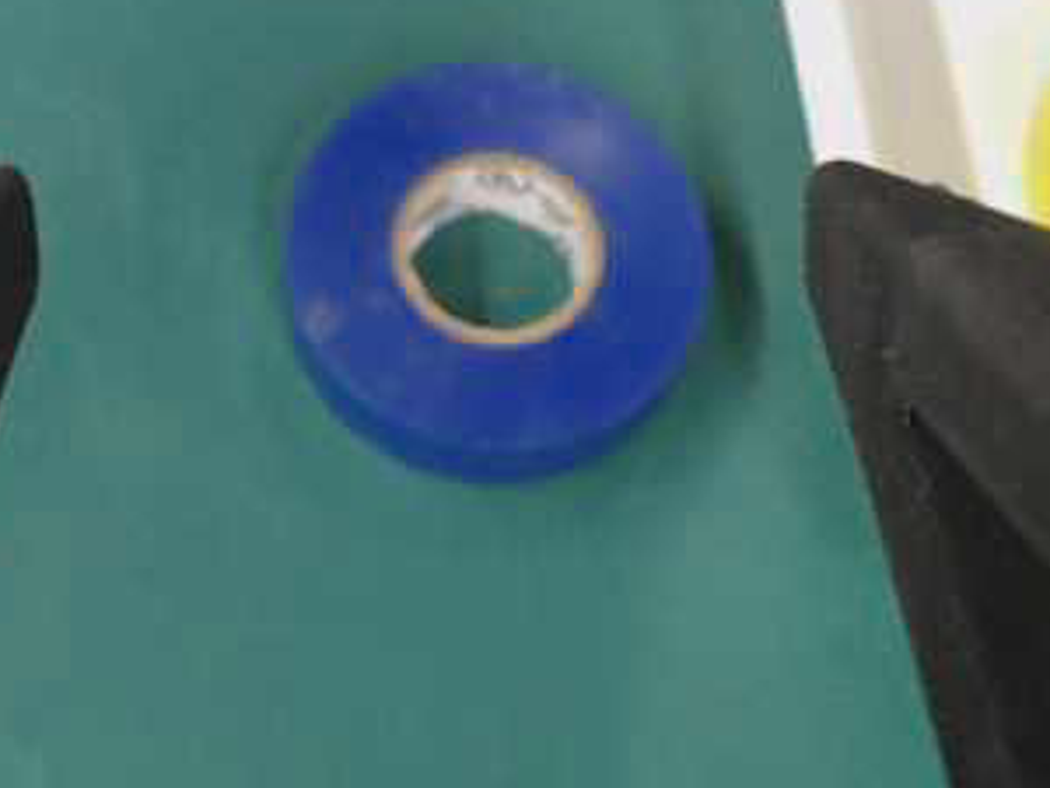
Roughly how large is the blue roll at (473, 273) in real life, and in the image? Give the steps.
Real span ≈ 7.2 cm
Edge pixels: (288, 273), (708, 273)
Span in pixels = 708 − 288 = 420 px
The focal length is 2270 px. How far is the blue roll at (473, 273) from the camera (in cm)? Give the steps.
Depth = focal length × real span / span in pixels = 2270 × 7.2 / 420 = 38.9 cm
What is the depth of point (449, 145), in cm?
40.1
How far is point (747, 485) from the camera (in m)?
0.394
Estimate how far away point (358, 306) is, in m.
0.385
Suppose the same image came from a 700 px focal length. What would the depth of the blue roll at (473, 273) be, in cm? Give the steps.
Depth = focal length × real span / span in pixels = 700 × 7.2 / 420 = 12.0 cm
